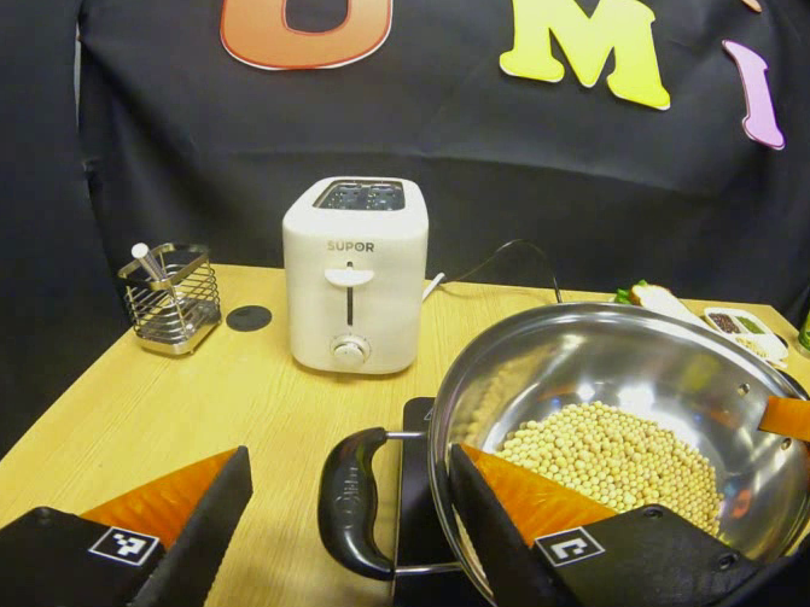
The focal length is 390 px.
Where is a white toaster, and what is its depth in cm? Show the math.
Location: (355, 222)
Edges: (286, 275), (424, 275)
Apparent span = 424 - 286 = 138 px
Physical span ≈ 10.4 cm
Distance = focal length · physical span / apparent span = 390 · 10.4 / 138 = 29.4 cm
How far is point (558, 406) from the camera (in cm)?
22.7
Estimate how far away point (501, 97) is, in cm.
46.5
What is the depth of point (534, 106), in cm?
46.7
